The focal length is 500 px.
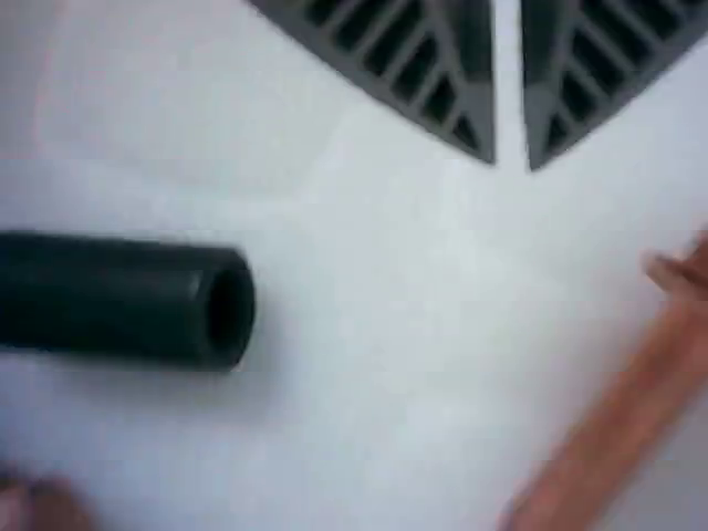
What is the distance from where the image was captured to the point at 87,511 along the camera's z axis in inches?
6.82

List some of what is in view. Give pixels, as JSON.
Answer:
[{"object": "bolt", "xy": [620, 422]}]

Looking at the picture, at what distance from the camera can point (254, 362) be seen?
16.6 cm
